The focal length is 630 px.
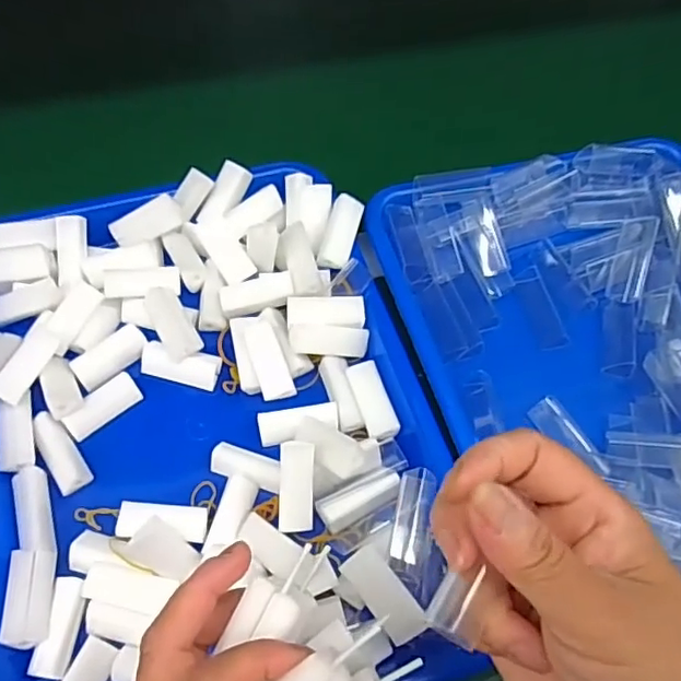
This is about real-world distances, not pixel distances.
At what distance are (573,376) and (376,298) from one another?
132 mm

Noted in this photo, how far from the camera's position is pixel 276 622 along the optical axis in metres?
0.220

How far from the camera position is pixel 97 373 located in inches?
14.44

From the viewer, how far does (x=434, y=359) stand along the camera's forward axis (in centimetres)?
37.2

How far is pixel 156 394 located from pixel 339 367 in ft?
0.362

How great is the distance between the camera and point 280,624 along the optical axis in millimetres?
219

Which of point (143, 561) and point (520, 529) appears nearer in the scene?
point (520, 529)

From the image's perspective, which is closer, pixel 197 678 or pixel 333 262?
pixel 197 678

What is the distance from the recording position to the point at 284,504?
0.320 meters

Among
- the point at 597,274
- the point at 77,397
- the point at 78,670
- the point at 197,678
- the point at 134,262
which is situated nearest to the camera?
the point at 197,678

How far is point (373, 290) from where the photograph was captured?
390mm

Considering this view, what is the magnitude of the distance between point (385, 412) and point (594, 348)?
15.0cm

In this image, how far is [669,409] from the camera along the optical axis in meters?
0.379

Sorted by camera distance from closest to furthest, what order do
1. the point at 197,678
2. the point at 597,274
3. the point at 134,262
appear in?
the point at 197,678, the point at 134,262, the point at 597,274

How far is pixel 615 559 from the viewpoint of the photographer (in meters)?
0.209

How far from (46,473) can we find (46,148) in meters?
0.770

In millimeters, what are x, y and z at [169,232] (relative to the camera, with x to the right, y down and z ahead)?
(-113, -71, 415)

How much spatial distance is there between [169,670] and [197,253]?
265 millimetres

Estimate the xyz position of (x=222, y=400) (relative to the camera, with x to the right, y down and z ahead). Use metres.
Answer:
(-0.071, 0.036, 0.373)

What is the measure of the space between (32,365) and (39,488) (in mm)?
69

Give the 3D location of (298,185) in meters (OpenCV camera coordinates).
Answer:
(-0.028, -0.101, 0.420)

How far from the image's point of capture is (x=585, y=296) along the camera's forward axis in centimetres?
42.6

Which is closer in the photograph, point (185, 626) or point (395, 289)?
point (185, 626)
